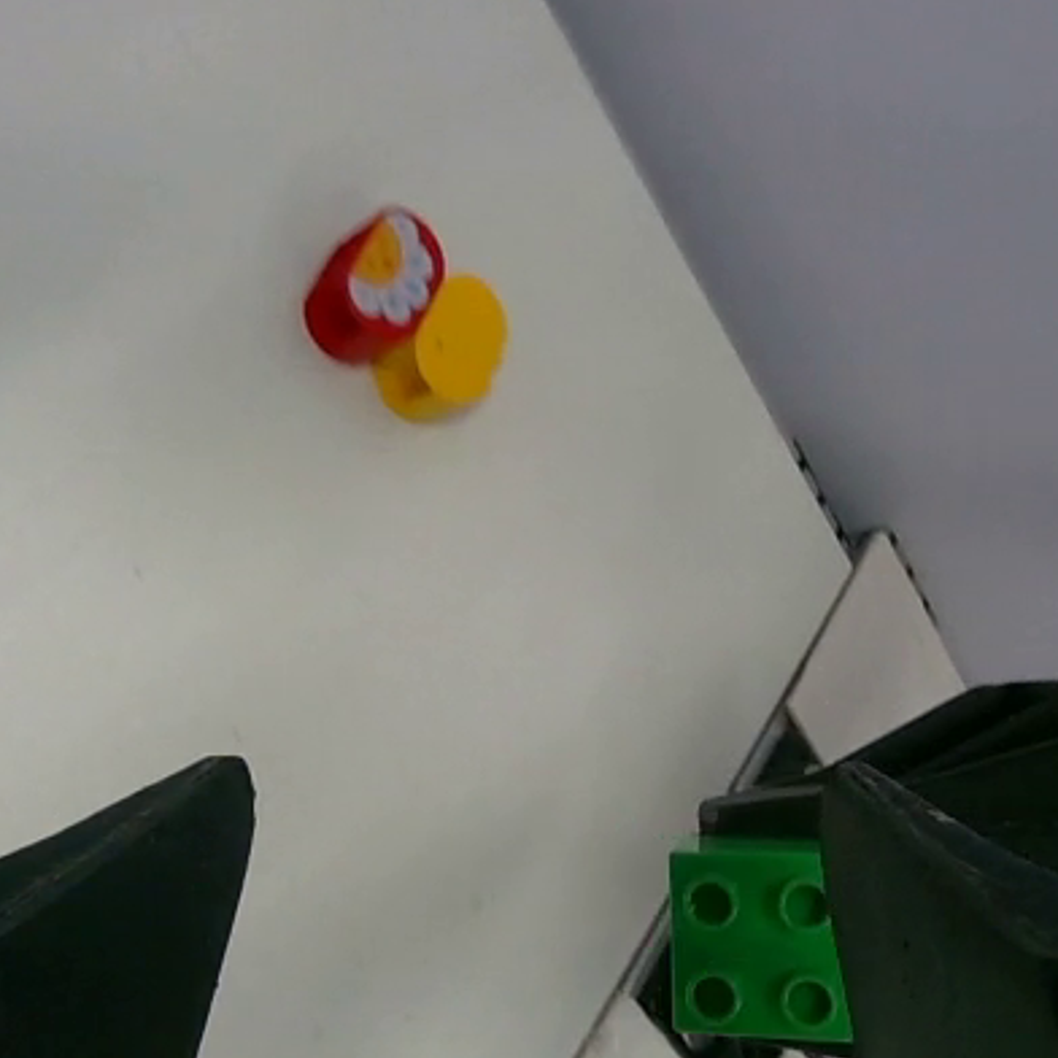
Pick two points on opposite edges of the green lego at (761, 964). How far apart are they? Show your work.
Actual span: about 3.4 cm
Edge pixels: (761, 840), (761, 1037)
Span in pixels = 1037 - 840 = 197 px
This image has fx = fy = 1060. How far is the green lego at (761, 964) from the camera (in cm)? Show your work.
Depth = focal length * actual span / span in pixels = 1060 * 3.4 / 197 = 18.3 cm
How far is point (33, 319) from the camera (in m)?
0.354
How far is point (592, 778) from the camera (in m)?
0.513
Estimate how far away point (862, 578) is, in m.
0.712
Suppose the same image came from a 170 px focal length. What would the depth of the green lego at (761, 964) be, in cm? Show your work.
Depth = focal length * actual span / span in pixels = 170 * 3.4 / 197 = 2.9 cm
